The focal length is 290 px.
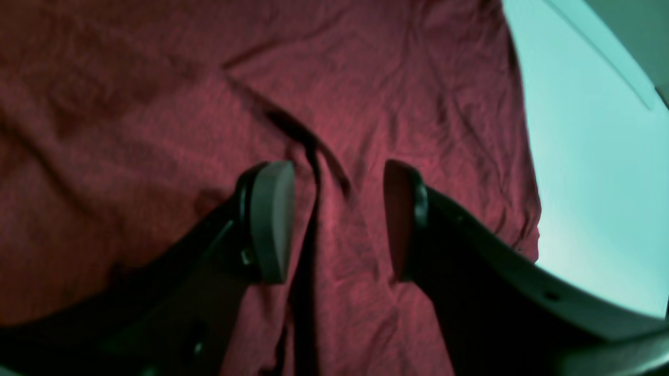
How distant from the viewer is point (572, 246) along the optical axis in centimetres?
28.0

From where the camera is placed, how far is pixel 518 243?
0.243 metres

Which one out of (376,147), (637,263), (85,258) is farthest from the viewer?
(637,263)

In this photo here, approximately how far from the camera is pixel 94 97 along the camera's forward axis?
0.139 metres

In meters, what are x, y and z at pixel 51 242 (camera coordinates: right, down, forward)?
(-0.125, 0.024, 0.125)

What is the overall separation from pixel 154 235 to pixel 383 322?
0.468 feet

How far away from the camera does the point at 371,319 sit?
0.181 meters

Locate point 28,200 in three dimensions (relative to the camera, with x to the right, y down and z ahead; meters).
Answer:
(-0.134, 0.005, 0.123)

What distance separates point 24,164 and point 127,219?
0.047m

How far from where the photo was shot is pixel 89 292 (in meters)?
0.127

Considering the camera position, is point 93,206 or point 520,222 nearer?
point 93,206

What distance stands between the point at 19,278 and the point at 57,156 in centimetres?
5.4

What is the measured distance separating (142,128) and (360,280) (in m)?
0.150

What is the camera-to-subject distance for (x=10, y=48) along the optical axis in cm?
12.7

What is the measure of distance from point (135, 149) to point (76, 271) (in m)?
0.061

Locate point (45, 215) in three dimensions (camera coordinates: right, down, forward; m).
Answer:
(-0.128, 0.012, 0.125)

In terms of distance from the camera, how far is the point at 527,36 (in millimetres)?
312

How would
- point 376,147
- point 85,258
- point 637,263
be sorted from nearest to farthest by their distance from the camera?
point 85,258
point 376,147
point 637,263

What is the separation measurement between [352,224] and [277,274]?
0.102 metres

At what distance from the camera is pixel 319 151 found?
186 millimetres

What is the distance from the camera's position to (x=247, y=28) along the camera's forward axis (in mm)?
178

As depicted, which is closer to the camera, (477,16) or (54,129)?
(54,129)
